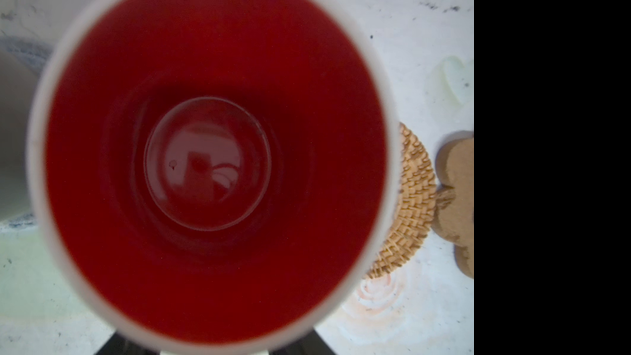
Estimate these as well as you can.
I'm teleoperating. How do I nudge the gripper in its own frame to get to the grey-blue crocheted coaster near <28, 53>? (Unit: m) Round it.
0.11 m to the left; 0.09 m up; 0.08 m forward
